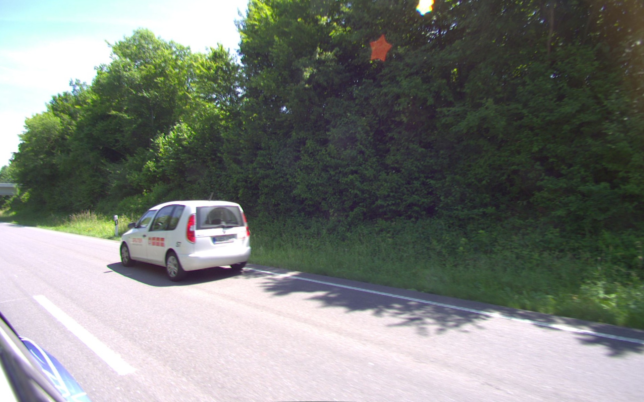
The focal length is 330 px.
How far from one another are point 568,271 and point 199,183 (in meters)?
17.7

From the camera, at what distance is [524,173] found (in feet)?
28.9

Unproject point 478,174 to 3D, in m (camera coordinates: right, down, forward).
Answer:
(4.51, -0.70, 9.32)

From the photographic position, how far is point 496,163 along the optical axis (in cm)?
926

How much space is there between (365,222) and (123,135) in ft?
107

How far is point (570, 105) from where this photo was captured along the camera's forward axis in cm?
788

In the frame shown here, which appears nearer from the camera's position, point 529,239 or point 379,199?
point 529,239

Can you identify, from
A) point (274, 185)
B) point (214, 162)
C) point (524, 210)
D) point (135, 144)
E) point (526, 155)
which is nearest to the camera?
point (526, 155)

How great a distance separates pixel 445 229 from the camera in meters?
9.78

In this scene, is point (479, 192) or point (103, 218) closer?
point (479, 192)

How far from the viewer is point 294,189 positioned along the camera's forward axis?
14246 millimetres

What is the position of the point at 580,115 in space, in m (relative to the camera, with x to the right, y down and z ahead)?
(5.87, -1.83, 7.46)

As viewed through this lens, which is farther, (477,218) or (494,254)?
(477,218)

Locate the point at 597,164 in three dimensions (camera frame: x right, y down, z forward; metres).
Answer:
(6.53, -0.79, 7.80)

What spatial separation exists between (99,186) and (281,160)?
2799 centimetres

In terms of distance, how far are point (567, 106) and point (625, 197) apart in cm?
235

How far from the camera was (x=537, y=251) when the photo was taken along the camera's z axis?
7568mm

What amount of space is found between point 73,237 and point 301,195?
513 inches

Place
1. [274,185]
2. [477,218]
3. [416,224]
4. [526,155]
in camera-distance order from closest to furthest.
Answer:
1. [526,155]
2. [477,218]
3. [416,224]
4. [274,185]

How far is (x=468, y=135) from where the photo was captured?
9676mm

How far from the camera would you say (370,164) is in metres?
12.8

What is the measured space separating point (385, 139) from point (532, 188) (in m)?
4.99

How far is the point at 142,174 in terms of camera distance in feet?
92.0
